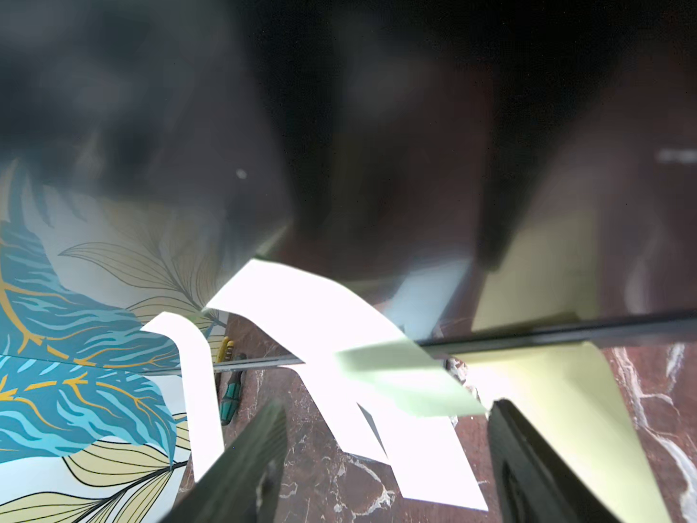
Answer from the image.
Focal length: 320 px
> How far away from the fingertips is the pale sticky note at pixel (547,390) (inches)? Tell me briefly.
roughly 2.2 inches
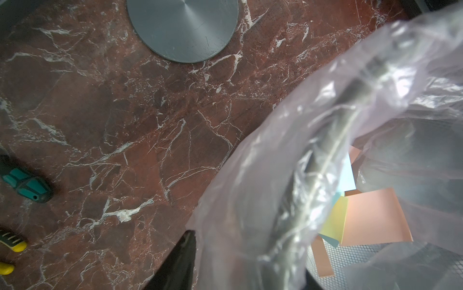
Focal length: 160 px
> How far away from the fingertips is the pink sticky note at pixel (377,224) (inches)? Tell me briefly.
roughly 7.8 inches
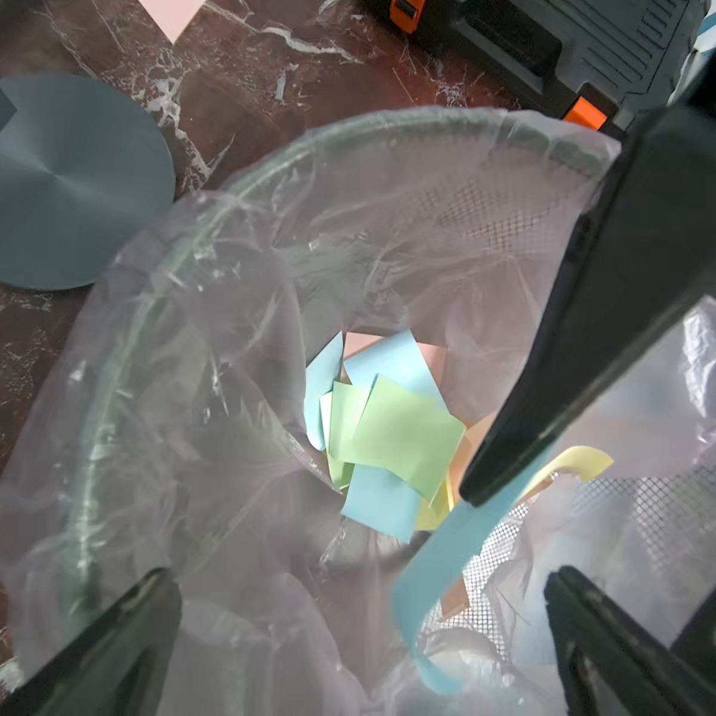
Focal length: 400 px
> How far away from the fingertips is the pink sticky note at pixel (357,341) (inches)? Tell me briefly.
roughly 7.6 inches
